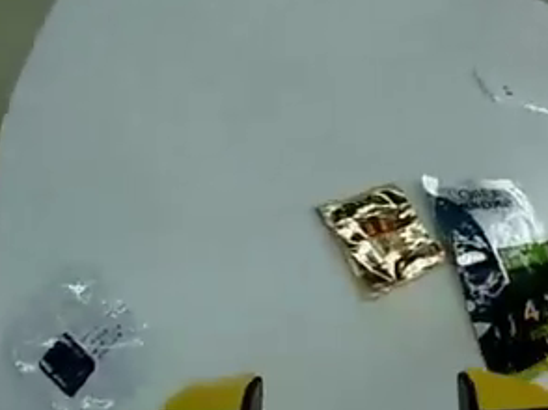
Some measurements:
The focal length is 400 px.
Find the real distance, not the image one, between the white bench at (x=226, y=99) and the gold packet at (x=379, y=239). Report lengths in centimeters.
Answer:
13.5 centimeters
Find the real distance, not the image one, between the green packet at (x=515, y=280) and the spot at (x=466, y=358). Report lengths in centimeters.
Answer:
7.3 centimeters
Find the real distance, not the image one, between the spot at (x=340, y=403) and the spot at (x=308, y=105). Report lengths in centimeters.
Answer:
19.7 centimeters
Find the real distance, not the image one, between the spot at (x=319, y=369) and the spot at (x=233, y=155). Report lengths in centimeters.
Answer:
12.9 centimeters
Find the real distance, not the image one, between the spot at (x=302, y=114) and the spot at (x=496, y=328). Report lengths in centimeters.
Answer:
19.1 centimeters
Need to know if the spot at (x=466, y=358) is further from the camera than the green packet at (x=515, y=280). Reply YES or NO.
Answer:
NO
